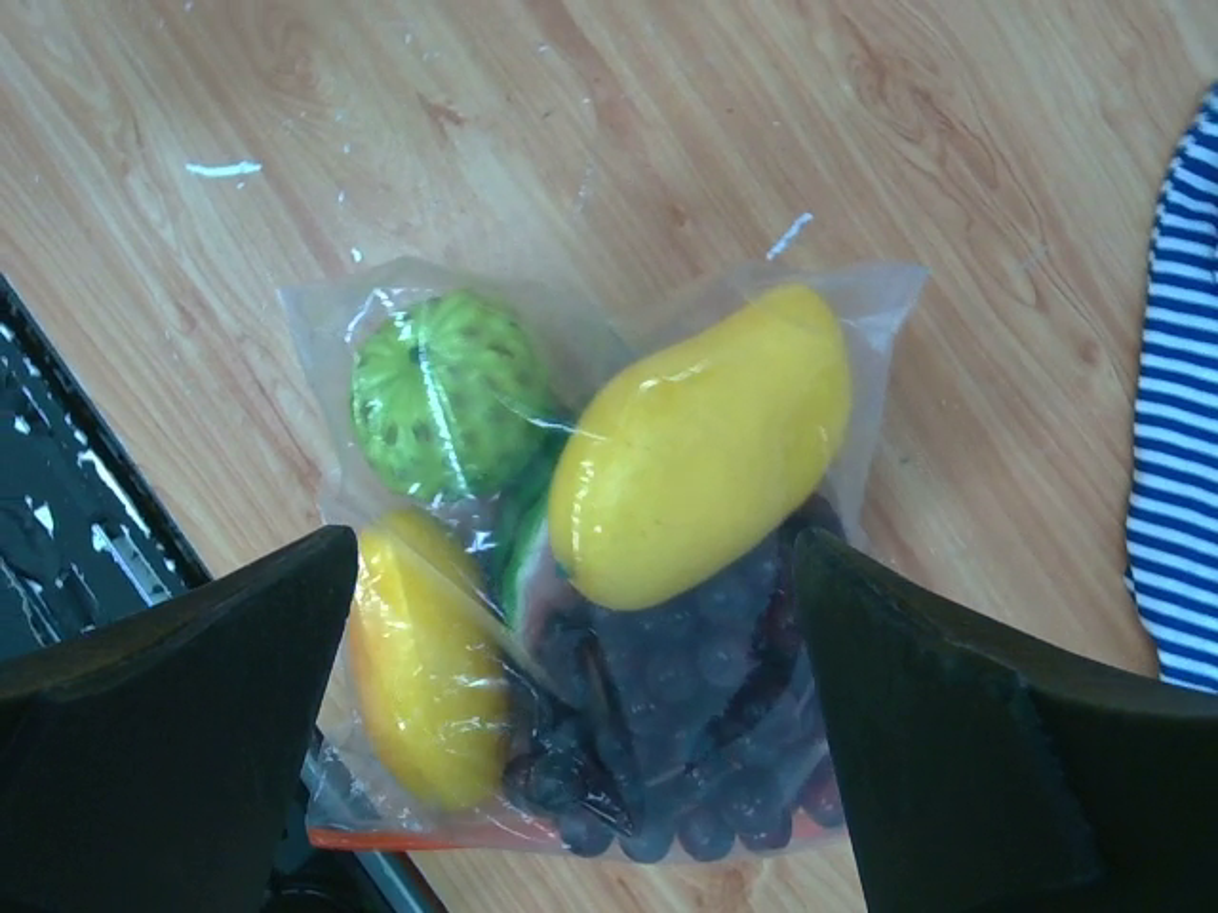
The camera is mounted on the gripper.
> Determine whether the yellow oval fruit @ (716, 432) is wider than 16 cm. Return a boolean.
false
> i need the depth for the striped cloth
It's about 29.8 cm away.
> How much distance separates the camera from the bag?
Around 24.6 cm.
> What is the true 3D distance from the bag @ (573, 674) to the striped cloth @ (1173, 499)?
About 25.3 cm.
